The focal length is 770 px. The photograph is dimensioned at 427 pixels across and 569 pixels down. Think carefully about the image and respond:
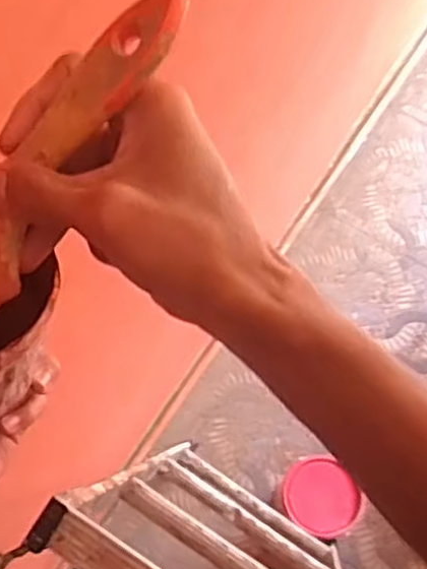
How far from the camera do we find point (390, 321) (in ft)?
6.640

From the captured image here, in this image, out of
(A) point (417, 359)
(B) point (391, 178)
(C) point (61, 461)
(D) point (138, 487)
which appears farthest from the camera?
(B) point (391, 178)

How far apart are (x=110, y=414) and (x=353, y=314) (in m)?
0.702

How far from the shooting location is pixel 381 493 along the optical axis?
1.218 feet

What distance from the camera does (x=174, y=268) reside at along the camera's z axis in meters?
0.288

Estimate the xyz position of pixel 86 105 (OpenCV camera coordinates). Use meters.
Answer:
(-0.050, -0.071, 0.305)

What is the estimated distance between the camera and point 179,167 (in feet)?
0.964

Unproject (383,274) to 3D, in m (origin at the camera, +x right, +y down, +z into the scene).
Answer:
(0.447, -0.023, 2.063)

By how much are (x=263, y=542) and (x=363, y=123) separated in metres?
1.380

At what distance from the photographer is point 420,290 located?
2057 mm

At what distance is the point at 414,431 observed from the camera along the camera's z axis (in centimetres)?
34.5

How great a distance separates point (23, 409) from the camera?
0.426 m

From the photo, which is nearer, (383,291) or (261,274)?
(261,274)

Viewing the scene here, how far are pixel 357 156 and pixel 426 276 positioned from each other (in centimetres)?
41.0

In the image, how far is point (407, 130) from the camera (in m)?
2.242

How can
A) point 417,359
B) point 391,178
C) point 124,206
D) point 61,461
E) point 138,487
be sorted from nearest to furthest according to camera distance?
point 124,206
point 138,487
point 61,461
point 417,359
point 391,178

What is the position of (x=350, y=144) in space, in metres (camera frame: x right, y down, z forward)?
(0.380, -0.388, 2.210)

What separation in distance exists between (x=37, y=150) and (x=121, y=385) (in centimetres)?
150.4

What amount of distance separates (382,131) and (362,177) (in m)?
0.178

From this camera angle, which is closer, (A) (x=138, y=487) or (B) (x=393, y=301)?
(A) (x=138, y=487)

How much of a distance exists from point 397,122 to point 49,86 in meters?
2.062

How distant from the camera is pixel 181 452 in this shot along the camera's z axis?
1.656m

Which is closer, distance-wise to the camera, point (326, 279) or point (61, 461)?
point (61, 461)
